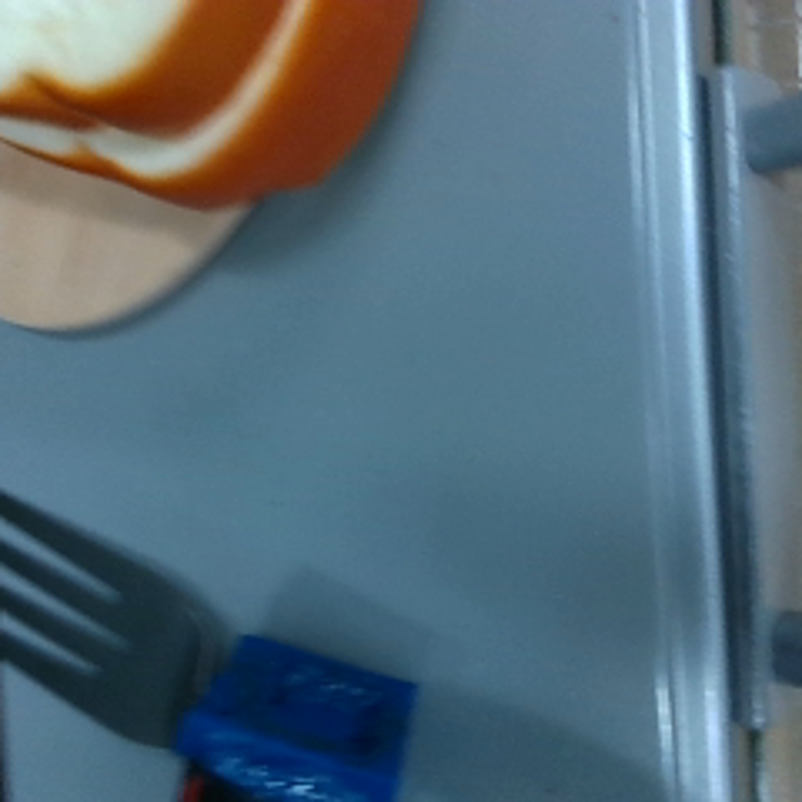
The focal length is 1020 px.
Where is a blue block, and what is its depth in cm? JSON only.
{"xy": [299, 720], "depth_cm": 19.7}
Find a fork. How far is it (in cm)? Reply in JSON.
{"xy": [48, 603], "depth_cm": 26.0}
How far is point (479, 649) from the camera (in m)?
0.22
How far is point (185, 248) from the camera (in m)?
0.23
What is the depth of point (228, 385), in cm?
23.7
